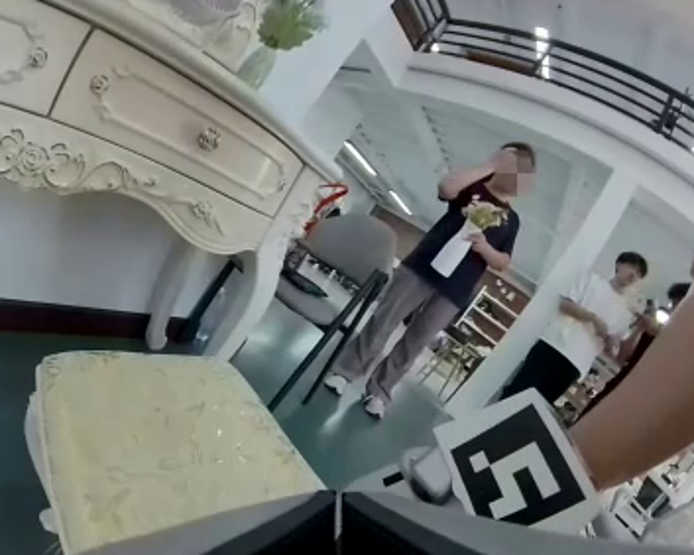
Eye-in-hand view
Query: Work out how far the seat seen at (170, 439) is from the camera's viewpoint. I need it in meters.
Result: 0.216 m
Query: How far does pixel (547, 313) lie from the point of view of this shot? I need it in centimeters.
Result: 196.0 cm
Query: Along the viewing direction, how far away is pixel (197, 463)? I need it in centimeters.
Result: 21.1 cm
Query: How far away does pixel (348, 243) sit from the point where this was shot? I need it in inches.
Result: 48.8 in
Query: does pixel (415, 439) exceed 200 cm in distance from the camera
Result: no
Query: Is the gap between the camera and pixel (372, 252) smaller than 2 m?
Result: yes
